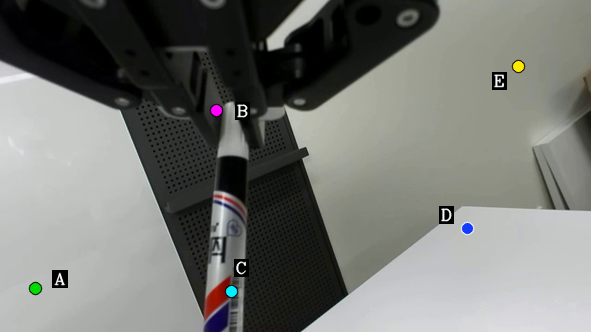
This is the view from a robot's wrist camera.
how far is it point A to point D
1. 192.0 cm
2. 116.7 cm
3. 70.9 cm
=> 3.
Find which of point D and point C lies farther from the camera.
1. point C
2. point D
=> 2.
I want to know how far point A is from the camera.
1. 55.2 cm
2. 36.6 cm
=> 1.
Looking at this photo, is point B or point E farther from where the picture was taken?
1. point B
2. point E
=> 2.
